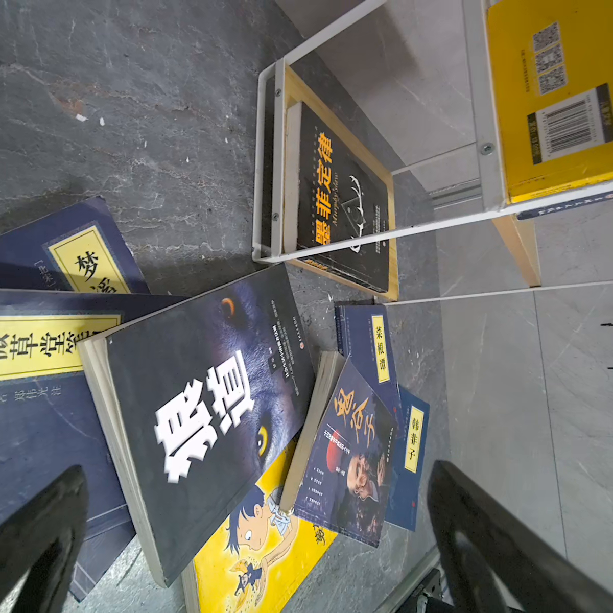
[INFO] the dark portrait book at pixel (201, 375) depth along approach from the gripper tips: 0.12 m
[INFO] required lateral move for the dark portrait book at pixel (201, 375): Left
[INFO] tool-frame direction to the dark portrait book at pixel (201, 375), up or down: Down
